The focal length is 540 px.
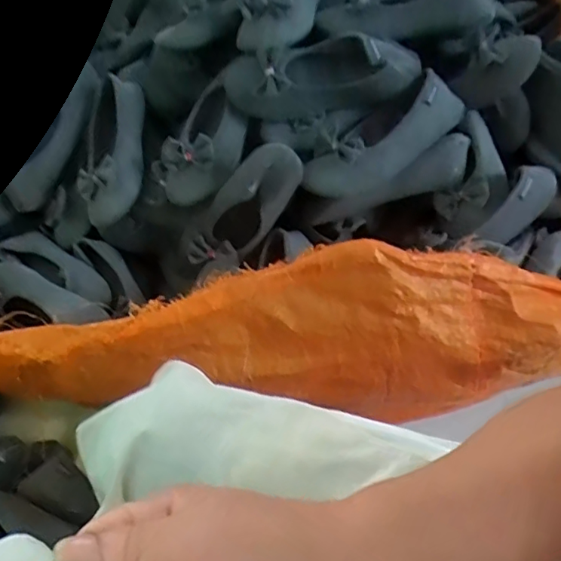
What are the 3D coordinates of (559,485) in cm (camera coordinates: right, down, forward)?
(13.3, 9.8, 25.8)

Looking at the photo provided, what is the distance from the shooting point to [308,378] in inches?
26.33

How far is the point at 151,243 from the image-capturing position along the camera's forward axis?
0.818m

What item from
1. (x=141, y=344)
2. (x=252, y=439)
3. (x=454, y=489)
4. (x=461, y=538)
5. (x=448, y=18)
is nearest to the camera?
(x=461, y=538)

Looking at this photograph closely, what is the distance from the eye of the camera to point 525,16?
121.3 centimetres

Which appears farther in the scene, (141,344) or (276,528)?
(141,344)

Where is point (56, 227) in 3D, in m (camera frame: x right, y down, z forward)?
(-0.364, -0.087, 0.882)

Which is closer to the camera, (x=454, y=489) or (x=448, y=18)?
(x=454, y=489)

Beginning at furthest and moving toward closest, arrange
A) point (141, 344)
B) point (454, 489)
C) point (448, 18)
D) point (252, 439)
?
point (448, 18) → point (141, 344) → point (252, 439) → point (454, 489)

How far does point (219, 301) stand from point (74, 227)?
383 mm

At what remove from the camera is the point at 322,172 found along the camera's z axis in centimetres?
69.6

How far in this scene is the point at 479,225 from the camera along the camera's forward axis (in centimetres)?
77.3

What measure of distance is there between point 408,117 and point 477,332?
324mm

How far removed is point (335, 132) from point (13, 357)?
1.581 feet

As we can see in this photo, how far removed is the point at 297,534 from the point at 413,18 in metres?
0.913

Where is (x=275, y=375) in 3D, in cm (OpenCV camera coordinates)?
(-0.6, 11.7, 66.8)

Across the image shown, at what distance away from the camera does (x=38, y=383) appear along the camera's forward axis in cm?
69.0

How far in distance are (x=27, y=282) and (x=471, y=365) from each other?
1.964ft

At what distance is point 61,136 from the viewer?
2.807 feet

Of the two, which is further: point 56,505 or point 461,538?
point 56,505

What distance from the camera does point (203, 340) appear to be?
25.90 inches

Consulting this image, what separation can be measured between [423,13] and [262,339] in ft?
2.022

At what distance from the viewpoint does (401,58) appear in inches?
29.80
